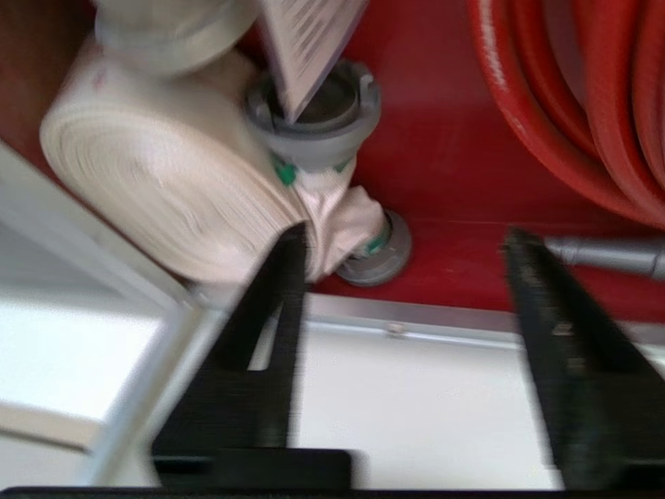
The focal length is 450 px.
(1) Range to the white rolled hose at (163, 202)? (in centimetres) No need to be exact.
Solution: 42
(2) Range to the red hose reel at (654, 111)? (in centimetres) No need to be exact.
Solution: 18
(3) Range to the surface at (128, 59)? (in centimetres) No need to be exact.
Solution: 28
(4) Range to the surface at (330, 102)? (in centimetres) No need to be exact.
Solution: 35
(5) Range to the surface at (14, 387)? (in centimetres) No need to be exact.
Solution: 64
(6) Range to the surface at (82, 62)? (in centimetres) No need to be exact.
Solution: 34
